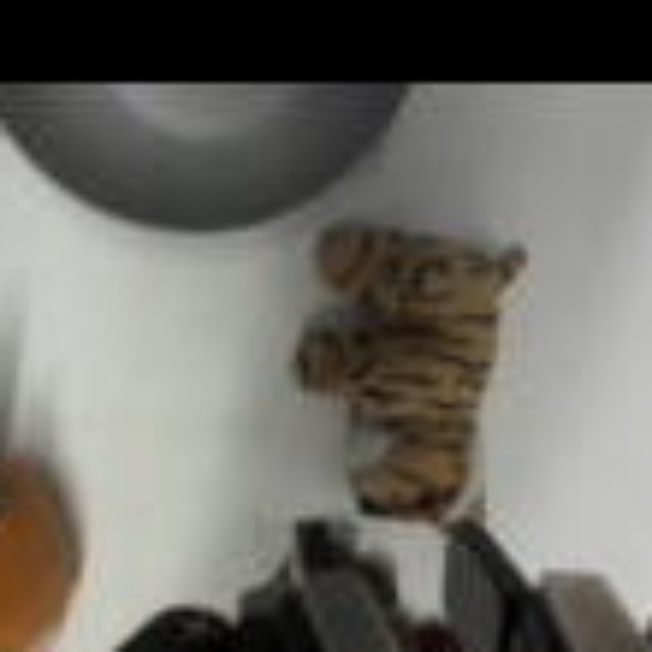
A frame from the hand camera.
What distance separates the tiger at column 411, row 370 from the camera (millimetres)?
317 mm
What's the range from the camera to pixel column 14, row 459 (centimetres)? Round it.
35 cm
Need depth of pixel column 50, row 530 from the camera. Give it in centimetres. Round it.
31 cm
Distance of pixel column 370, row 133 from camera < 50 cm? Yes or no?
yes
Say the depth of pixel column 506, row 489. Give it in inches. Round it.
15 in
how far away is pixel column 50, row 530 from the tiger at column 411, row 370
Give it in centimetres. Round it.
18 cm
